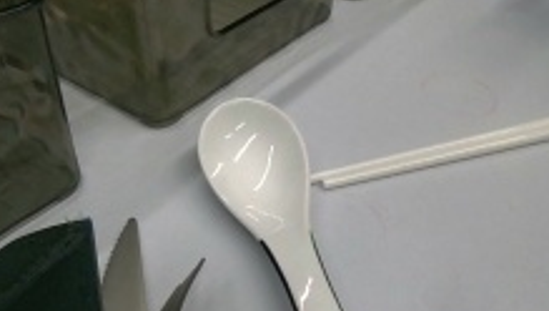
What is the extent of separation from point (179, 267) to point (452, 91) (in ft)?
0.576

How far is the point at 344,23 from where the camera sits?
33.6 centimetres

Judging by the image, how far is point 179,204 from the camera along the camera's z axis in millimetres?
219

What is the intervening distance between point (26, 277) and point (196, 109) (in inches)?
7.84

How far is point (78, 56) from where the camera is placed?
0.256 metres

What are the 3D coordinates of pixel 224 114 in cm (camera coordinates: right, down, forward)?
(-2.0, -1.7, 22.9)

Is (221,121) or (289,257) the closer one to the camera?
(289,257)

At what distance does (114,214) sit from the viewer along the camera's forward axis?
0.701 feet

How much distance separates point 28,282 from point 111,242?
5.47 inches

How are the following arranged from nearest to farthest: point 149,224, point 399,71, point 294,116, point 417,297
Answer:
point 417,297 < point 149,224 < point 294,116 < point 399,71

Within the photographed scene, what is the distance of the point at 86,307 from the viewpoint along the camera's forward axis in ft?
0.263

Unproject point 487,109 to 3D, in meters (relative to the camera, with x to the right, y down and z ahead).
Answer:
(0.111, -0.024, 0.278)

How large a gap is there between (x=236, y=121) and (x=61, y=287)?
0.529ft

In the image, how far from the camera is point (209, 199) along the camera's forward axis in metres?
0.222

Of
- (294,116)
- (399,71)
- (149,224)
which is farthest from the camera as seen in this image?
(399,71)

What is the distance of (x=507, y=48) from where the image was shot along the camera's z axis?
326mm

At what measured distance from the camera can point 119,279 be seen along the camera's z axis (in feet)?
0.620

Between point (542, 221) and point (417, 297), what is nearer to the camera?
point (417, 297)

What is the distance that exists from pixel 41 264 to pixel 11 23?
122mm

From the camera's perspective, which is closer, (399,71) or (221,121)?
(221,121)

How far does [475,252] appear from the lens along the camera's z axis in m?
0.207

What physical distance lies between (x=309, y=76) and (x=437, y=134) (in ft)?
0.243

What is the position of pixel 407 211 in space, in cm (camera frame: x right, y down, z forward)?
(5.5, 2.3, 22.1)
